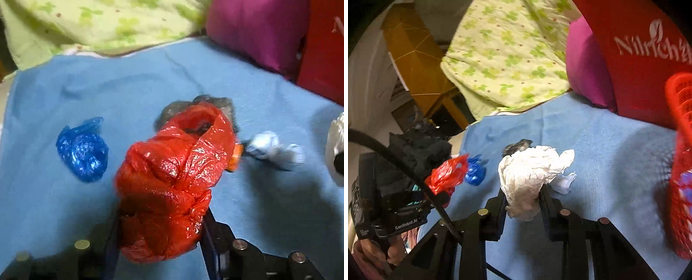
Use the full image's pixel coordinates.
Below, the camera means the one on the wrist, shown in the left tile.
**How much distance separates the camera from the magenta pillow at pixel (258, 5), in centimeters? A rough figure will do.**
roughly 37 cm

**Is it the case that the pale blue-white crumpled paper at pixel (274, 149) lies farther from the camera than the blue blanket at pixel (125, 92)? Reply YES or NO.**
NO

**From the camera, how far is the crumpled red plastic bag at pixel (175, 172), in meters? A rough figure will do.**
roughly 0.10 m

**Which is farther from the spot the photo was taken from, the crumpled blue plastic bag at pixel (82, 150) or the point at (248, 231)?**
the crumpled blue plastic bag at pixel (82, 150)

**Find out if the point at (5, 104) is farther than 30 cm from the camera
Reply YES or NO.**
YES

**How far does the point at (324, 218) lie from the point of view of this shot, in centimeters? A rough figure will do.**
roughly 19 cm

